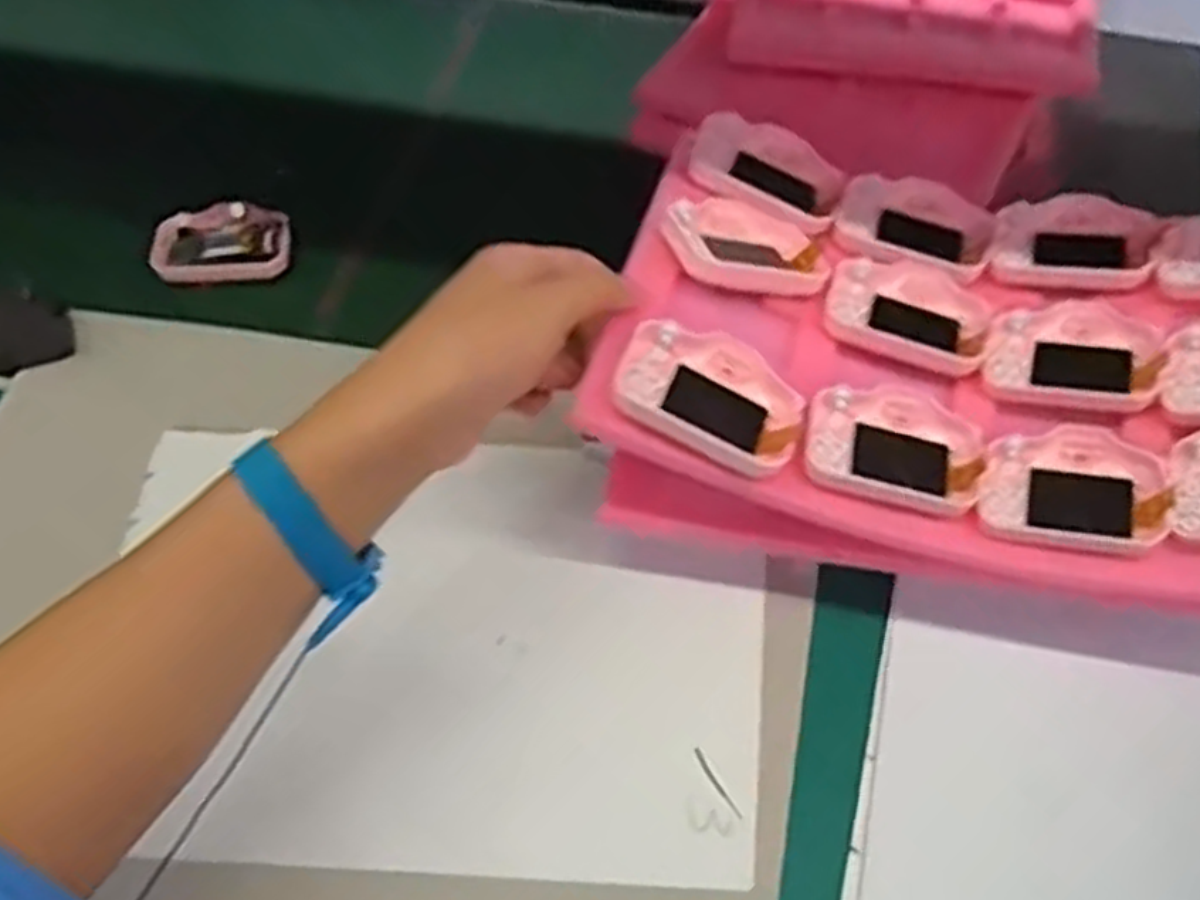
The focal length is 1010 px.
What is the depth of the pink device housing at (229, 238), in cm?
67.1
